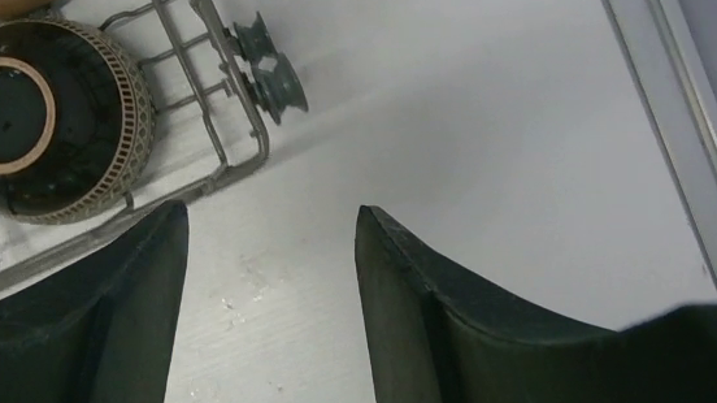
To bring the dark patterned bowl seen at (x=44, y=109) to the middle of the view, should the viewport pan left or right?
Left.

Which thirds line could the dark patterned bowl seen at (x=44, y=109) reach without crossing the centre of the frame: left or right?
Left.

